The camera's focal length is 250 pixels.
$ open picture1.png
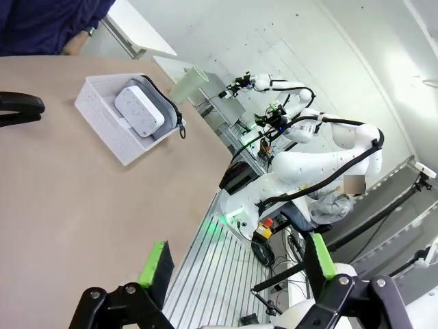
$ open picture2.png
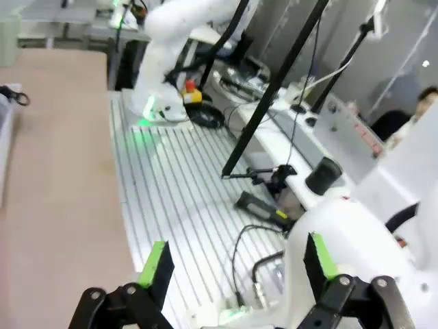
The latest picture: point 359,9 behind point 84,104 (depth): 63.4 in
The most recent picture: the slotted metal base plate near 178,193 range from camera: 26.2 in
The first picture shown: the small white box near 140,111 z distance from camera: 23.7 in
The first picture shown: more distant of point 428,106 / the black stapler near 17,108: Point 428,106
